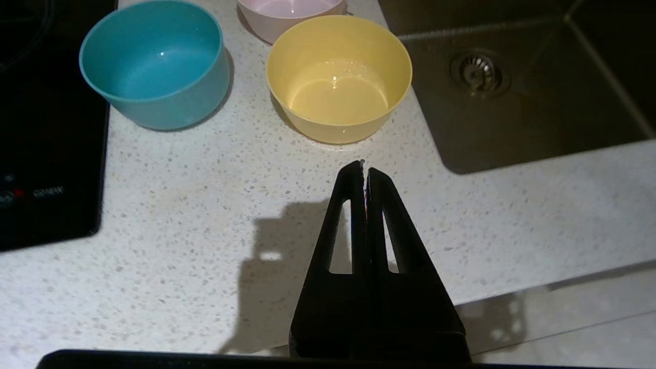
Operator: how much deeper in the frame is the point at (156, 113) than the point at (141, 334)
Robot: 4 cm
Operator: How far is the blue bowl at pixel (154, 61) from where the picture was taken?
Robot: 32 cm
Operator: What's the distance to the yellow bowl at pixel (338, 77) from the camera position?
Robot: 33 cm
